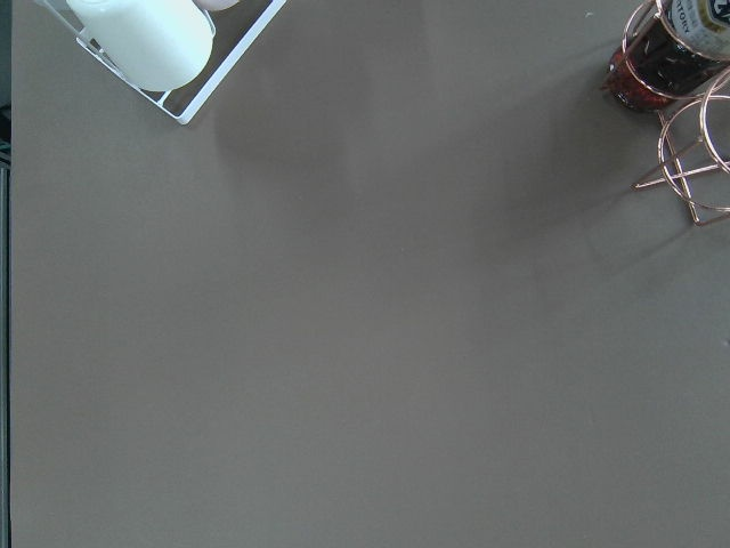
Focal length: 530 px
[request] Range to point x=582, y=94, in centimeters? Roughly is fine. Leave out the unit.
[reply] 45
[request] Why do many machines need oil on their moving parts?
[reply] Oil reduces friction, so the parts move smoothly and wear out more slowly.
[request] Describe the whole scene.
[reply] A plain grey surface fills most of the view and is largely empty. Part of a white rack with white items is in the top left corner, and a copper-coloured wire rack with a dark bottle is in the top right.
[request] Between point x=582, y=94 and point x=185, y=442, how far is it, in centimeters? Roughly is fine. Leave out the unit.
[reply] 44
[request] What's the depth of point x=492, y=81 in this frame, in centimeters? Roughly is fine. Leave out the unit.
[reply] 46
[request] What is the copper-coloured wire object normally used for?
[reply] It is a rack used for holding and storing bottles.
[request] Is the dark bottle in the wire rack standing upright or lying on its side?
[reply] Lying on its side
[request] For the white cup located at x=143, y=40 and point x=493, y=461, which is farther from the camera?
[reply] point x=493, y=461
